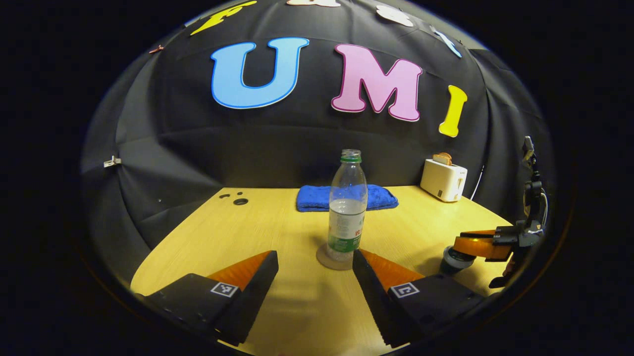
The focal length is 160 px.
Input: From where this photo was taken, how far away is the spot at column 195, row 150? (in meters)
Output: 0.510
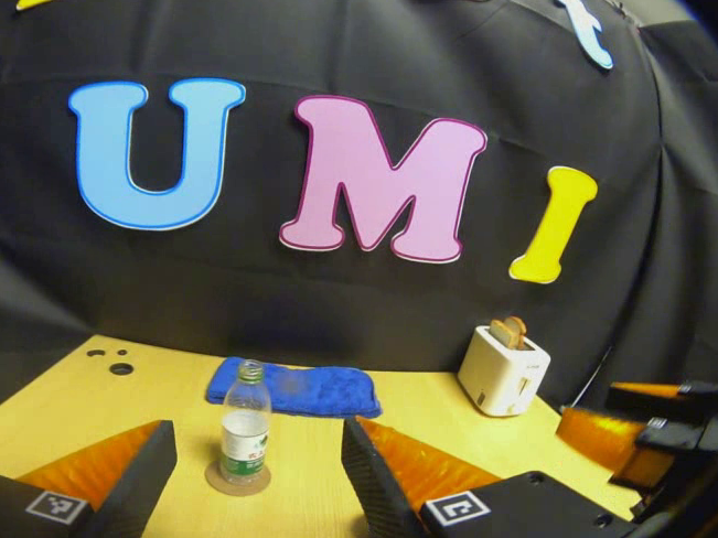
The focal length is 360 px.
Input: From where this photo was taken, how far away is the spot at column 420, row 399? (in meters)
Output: 0.722
